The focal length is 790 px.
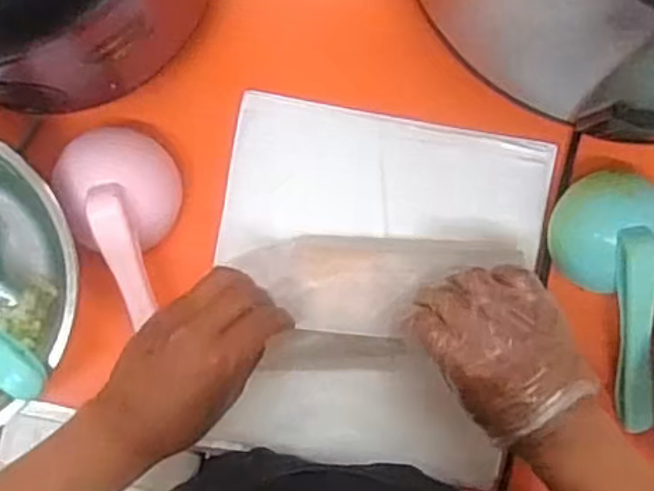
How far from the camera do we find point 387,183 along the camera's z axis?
630 mm

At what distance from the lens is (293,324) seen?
22.50 inches

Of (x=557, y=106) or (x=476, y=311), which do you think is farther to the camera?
(x=557, y=106)

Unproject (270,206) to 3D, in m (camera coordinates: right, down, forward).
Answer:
(-0.045, -0.032, 0.633)

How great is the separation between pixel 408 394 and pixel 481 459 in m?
0.08

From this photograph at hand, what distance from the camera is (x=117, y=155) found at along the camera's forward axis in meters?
0.60

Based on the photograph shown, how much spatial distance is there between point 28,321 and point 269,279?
198 millimetres

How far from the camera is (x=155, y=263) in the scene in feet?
2.08

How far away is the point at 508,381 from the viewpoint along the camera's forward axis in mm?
526

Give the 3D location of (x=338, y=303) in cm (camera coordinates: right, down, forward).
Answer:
(0.8, 4.3, 58.6)

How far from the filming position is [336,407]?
0.62m

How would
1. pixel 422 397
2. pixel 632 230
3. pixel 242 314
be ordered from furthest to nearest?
1. pixel 422 397
2. pixel 632 230
3. pixel 242 314

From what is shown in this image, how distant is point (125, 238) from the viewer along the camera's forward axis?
1.893ft

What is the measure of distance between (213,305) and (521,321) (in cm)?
20.3

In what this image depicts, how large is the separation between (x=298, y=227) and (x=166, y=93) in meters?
0.15

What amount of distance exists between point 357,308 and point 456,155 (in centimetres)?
15.2

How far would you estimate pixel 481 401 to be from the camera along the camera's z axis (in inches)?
20.99

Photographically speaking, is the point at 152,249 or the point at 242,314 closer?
the point at 242,314

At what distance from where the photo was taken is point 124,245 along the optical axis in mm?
578

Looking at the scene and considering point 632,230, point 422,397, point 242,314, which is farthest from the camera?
point 422,397

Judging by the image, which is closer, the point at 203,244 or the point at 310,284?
the point at 310,284

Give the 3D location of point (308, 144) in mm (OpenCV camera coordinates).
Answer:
(-15, -81, 628)

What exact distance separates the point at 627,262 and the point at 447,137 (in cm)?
16.9
